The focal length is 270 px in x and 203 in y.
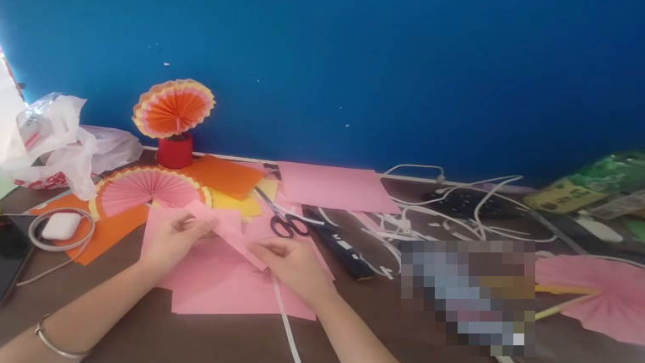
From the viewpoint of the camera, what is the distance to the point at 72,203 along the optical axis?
0.322 metres

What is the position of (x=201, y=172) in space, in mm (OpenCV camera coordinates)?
(-219, -19, 489)

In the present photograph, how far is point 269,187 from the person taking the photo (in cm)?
53.6

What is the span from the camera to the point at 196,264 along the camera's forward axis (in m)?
0.348

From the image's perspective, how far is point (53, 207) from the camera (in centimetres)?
30.4

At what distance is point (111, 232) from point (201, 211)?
0.148 m

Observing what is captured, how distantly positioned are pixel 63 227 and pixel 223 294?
0.255 metres

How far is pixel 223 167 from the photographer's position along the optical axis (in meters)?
0.528

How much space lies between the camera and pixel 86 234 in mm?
300

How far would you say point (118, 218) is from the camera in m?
0.341

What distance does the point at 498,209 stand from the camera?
0.724 meters

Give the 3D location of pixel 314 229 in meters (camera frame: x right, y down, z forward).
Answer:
(-0.015, 0.104, 0.493)

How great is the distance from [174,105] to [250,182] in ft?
0.810

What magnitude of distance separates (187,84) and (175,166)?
0.708 feet

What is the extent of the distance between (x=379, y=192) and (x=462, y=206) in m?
0.146

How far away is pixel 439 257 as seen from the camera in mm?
543

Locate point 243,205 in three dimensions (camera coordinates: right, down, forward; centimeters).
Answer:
(-12.8, 5.9, 47.1)

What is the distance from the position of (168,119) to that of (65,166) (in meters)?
0.188
